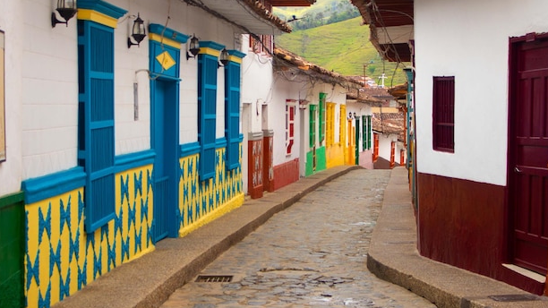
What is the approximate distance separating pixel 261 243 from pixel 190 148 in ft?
5.97

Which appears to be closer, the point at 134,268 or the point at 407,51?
the point at 134,268

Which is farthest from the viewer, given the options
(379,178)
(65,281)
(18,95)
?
(379,178)

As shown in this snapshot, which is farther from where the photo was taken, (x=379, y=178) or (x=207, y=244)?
(x=379, y=178)

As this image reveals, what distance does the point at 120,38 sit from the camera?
893 cm

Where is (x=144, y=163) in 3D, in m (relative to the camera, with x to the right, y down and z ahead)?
(-1.46, 0.11, 9.70)

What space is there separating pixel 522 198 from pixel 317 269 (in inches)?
124

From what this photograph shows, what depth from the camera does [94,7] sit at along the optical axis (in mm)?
7622

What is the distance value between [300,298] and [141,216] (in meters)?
2.25

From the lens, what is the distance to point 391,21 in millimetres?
13440

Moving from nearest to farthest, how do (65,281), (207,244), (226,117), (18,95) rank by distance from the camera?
(18,95), (65,281), (207,244), (226,117)

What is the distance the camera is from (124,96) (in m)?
9.07

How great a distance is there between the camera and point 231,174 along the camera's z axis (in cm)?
1527

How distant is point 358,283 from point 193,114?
412 cm

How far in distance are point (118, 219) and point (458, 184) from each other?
3564 mm

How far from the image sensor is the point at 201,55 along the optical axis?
1268 cm

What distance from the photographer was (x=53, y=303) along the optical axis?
6.83m

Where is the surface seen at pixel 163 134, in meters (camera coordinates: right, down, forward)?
(-1.44, -0.25, 11.23)

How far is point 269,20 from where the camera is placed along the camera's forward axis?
46.9ft

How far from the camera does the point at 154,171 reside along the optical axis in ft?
34.1

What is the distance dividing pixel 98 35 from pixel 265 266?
3.90 metres

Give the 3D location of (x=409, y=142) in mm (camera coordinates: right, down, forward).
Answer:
(2979, -246, 18907)

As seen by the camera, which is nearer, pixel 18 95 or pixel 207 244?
pixel 18 95
